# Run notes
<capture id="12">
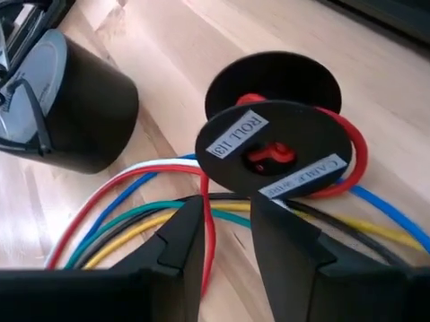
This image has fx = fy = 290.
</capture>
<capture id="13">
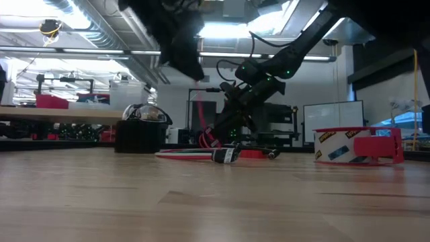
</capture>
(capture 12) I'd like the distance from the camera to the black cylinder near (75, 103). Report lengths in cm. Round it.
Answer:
20
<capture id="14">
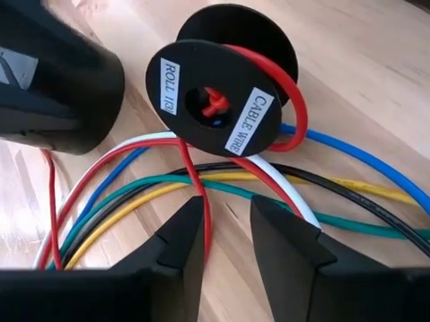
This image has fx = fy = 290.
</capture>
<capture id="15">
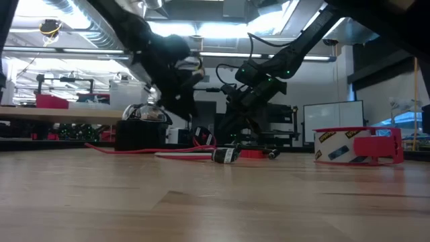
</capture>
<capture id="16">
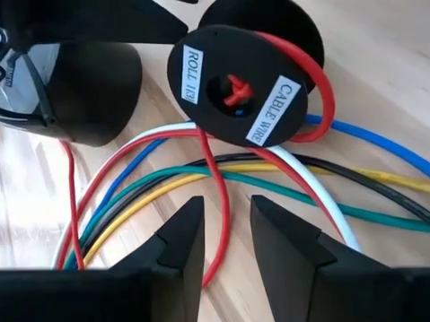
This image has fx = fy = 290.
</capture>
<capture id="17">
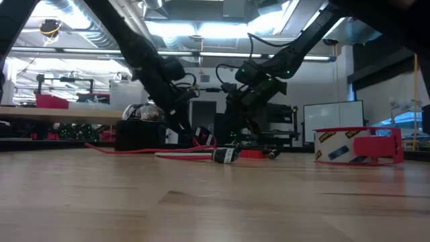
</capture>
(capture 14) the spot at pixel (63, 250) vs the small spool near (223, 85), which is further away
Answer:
spot at pixel (63, 250)
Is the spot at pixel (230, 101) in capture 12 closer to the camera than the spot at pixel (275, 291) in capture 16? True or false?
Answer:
False
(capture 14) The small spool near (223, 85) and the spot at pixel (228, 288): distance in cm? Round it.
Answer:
11
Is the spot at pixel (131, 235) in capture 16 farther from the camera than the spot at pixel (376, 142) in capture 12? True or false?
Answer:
True
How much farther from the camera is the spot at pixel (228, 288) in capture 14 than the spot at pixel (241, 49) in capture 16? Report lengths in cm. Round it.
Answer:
5
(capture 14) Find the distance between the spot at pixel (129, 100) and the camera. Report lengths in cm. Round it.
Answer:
24
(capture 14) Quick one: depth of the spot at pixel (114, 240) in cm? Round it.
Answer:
22
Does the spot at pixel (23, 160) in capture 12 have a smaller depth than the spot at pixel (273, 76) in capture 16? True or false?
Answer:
False
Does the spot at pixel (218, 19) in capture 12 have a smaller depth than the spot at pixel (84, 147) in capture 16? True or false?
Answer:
True
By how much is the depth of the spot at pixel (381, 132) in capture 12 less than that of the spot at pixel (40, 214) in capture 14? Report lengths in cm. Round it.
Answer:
13
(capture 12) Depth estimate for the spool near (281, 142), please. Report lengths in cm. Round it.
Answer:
12
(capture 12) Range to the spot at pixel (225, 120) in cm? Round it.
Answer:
11
